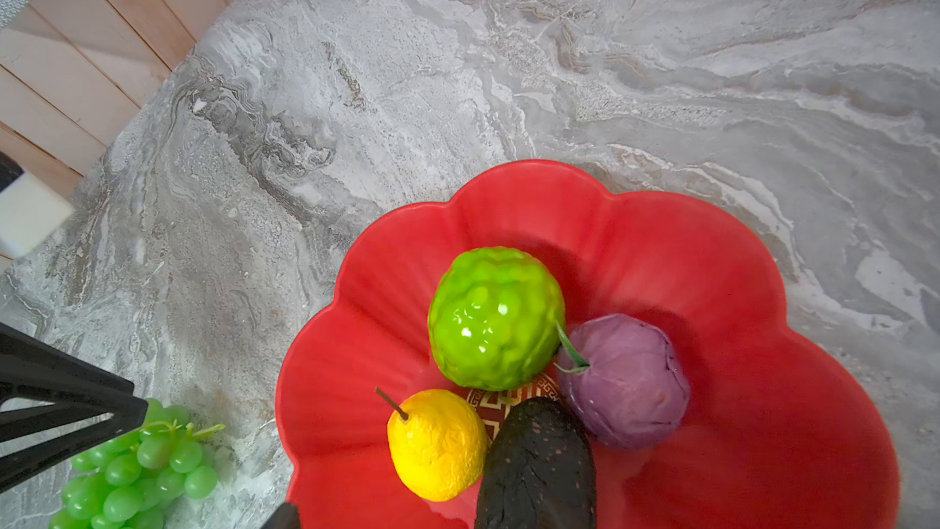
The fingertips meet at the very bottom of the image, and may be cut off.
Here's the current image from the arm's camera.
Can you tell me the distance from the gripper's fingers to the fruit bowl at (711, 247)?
174 millimeters
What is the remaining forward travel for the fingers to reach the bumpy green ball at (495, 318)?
82 millimeters
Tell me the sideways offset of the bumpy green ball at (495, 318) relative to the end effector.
right 37 millimeters
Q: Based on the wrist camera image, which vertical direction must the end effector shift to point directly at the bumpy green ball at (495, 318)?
up
